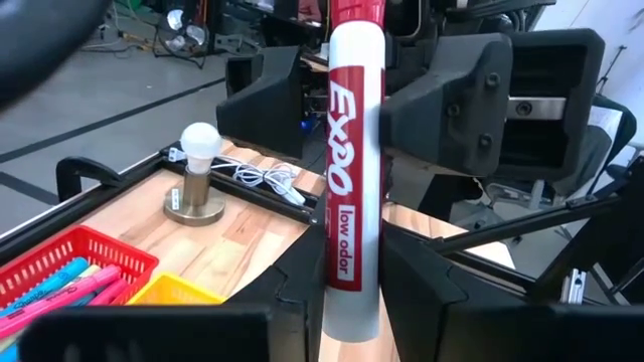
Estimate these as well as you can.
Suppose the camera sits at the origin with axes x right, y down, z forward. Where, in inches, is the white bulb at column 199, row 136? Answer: (-7.2, -2.8, 18.8)
